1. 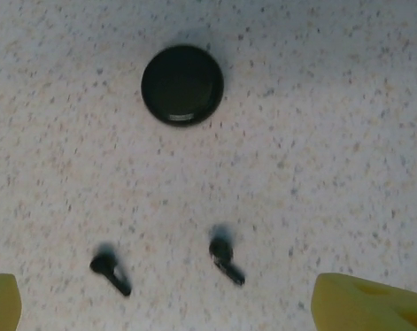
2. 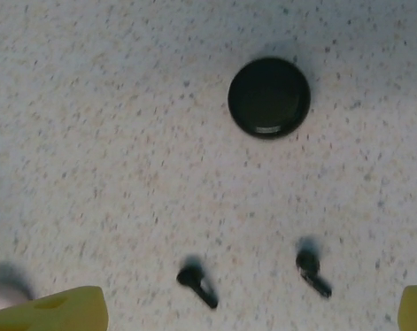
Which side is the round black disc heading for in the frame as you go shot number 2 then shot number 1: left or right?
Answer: left
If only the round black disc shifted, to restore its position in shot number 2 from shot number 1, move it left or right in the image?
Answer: right
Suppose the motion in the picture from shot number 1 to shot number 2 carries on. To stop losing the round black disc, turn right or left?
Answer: right
